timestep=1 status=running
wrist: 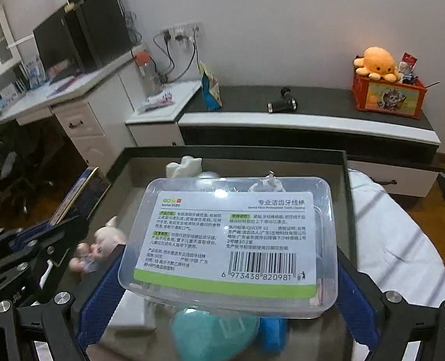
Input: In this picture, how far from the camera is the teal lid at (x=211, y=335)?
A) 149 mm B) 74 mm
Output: A
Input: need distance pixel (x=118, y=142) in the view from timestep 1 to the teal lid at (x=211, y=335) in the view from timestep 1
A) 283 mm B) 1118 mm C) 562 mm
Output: B
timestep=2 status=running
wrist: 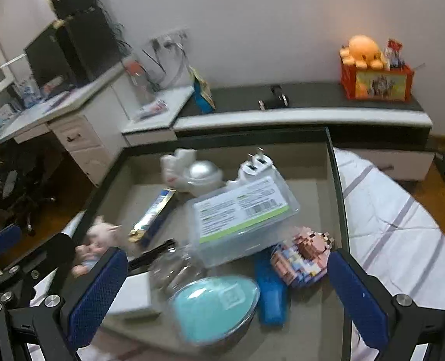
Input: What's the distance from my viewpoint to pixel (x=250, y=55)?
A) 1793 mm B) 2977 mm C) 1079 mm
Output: C
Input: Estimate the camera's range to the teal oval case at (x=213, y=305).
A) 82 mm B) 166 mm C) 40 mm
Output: B
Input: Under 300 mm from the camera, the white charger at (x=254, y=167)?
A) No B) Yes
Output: B
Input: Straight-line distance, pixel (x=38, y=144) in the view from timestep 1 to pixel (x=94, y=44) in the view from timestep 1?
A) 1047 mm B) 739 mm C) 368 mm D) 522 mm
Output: A
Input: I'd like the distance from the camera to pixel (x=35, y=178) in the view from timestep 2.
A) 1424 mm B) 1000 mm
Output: A
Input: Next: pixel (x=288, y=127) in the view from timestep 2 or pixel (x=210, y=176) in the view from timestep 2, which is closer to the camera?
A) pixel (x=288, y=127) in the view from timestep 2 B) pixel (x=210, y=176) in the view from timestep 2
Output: B
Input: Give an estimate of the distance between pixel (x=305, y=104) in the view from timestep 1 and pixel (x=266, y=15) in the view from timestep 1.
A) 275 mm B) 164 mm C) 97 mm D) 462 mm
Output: D
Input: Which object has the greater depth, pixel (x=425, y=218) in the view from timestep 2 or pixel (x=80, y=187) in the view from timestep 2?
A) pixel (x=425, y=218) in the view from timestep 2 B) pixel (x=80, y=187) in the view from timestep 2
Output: B
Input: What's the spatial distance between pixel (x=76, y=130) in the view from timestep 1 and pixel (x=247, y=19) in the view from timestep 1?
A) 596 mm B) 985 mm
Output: B
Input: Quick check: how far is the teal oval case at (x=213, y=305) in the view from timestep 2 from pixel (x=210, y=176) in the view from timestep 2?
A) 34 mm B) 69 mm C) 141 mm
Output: C
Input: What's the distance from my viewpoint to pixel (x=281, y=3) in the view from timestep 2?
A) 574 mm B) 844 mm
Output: B
